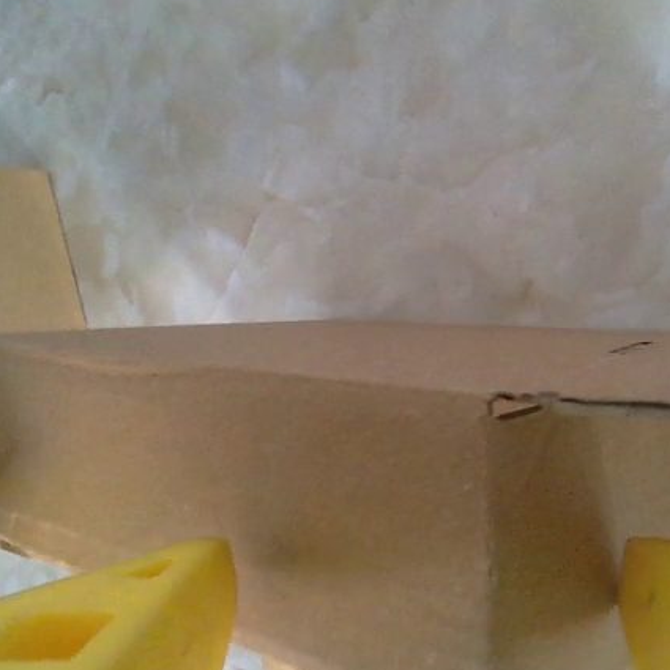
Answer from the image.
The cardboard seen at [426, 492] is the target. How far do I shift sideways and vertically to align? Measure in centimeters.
0.0 to the left; 2.0 up
